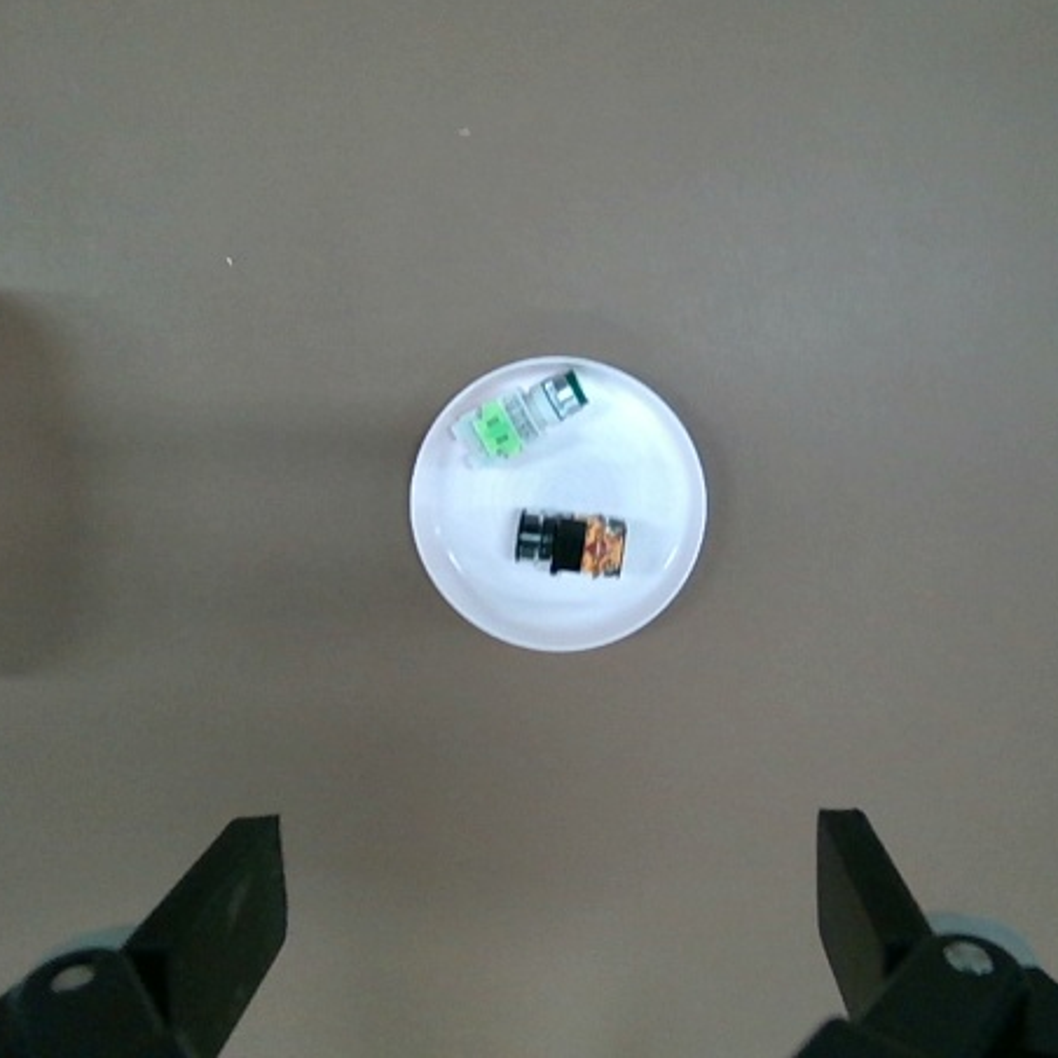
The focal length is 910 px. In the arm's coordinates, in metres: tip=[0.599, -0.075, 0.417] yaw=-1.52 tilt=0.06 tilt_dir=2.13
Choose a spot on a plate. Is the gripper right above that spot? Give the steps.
Plate: pixel (621, 459)
Going straight down, the gripper lands at: (617, 499)
Error right in the picture ≈ 0.002 m
Error up in the picture ≈ 0.025 m
Picture right, in the arm's axes = (cos(yaw), sin(yaw)) = (cos(-1.52), sin(-1.52)) = (0.051, -0.999)
Picture up, in the arm's axes = (-sin(yaw), cos(yaw)) = (0.999, 0.051)
Move = error right × picture right + error up × picture up = 0.002 × (0.051, -0.999) + 0.025 × (0.999, 0.051) = (0.025, -0.001) m
Goal = tip + move = (0.599, -0.075) + (0.025, -0.001) = (0.624, -0.076) m
Distance to move = √(0.025² + (-0.001)²) = 0.025 m
Lined up (within 0.02 m)? 0.025 ≥ 0.02, so no
